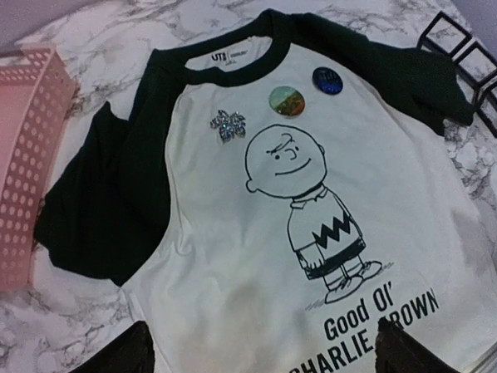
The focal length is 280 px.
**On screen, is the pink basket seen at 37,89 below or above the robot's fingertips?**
above

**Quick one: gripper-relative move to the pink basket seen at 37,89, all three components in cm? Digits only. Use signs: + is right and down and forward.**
(-24.5, -9.6, 18.8)

